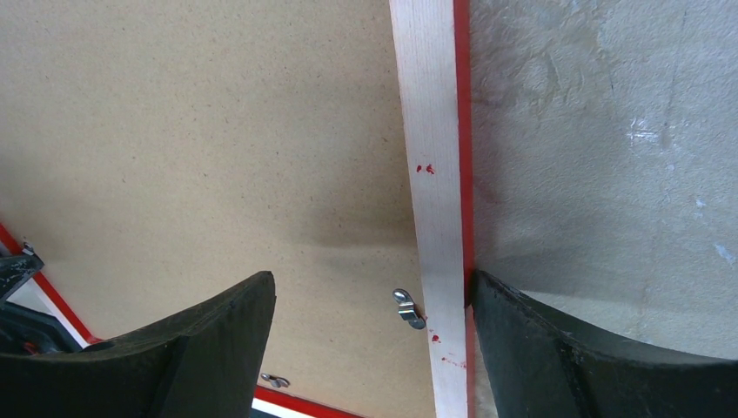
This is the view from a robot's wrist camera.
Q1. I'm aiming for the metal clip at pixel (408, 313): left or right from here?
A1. Right, as far as I can tell.

